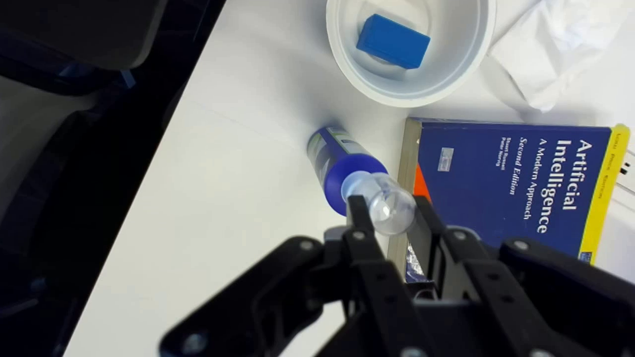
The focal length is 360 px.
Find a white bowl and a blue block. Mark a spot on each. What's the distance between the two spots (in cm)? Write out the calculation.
White bowl: pixel (455, 21), depth ≈ 37.2 cm
Blue block: pixel (389, 41), depth ≈ 35.4 cm
Offset across the image ≈ 7.6 cm
Depth offset = 37.2 − 35.4 = 1.8 cm
Total distance = √(offset across the image² + depth offset²) = √(7.6² + 1.8²) = 7.8 cm
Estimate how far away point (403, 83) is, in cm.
37.6
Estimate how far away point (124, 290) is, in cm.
43.5
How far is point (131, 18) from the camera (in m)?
0.227
